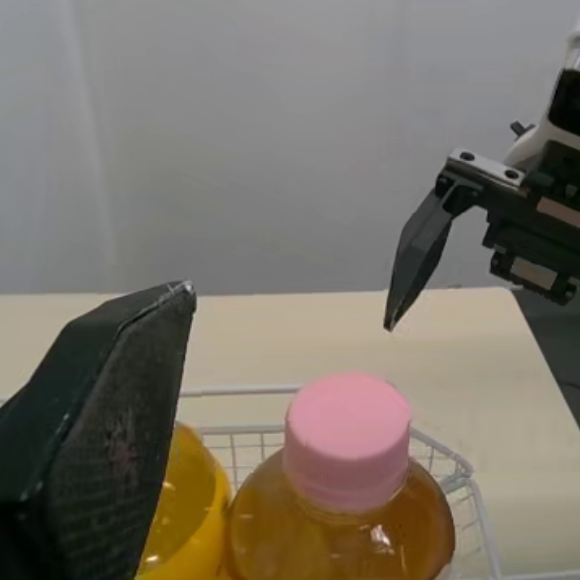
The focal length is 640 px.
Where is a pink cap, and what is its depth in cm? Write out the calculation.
Pixel: (345, 423)
Edges: (341, 513), (351, 372)
Size in pixels = sqrt((351 - 341)^2 + (513 - 372)^2) = 141 px
Physical size: about 3.5 cm
Depth = focal length * physical size / size in pixels = 640 * 3.5 / 141 = 15.9 cm
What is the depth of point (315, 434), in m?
0.15
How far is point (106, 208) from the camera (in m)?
1.04
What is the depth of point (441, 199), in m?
0.24
